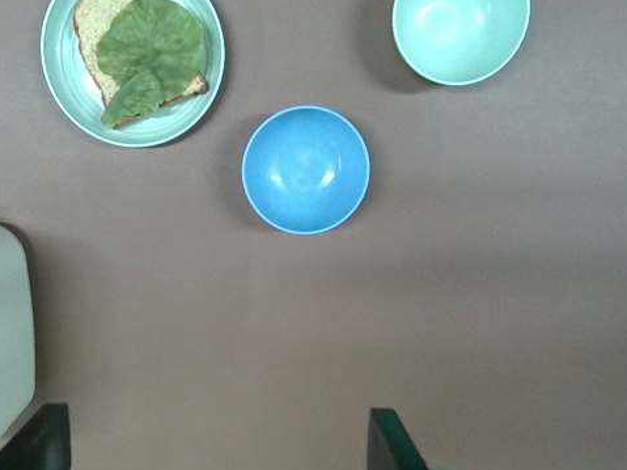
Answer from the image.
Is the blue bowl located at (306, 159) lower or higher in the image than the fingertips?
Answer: The blue bowl located at (306, 159) is higher in the image.
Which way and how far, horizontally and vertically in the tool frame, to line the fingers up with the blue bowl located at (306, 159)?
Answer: Go 7.2 cm to the right and 12.2 cm up.
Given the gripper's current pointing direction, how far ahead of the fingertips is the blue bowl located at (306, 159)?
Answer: 42.4 cm ahead.
